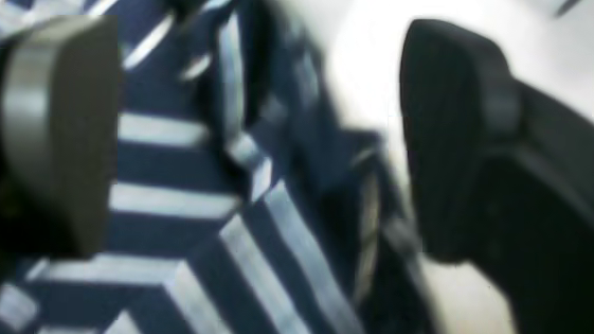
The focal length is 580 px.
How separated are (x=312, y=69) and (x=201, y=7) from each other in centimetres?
6.4

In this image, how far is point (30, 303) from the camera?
0.817 ft

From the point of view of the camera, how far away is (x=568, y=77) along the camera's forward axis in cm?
30.8

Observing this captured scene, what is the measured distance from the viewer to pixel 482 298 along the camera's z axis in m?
0.278

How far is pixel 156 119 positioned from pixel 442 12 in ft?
0.528

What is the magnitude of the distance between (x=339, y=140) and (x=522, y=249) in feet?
0.667

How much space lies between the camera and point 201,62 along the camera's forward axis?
278 mm

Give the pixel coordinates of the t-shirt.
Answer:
(212, 260)

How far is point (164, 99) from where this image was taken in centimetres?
27.2

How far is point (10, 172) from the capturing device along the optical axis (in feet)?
0.260

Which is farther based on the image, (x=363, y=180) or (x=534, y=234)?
(x=363, y=180)

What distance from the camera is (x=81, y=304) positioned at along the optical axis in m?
0.251

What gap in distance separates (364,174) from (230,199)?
0.206 feet

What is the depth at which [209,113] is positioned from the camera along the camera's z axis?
0.908ft

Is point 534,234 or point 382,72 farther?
point 382,72

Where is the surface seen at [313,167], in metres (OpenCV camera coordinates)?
(0.007, -0.001, 0.273)

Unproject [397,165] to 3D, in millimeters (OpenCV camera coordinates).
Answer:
(48, -2, 285)
